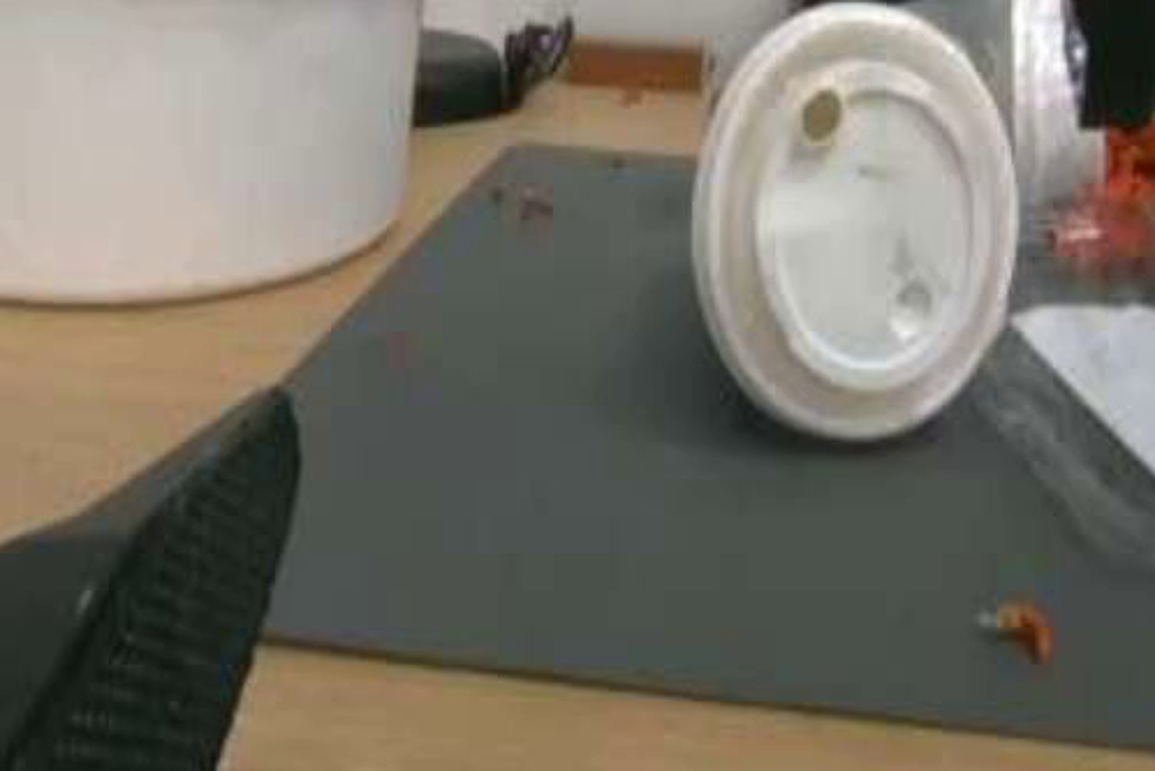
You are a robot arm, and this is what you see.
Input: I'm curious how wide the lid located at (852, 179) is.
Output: 9 cm
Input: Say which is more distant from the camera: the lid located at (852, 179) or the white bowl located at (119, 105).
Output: The white bowl
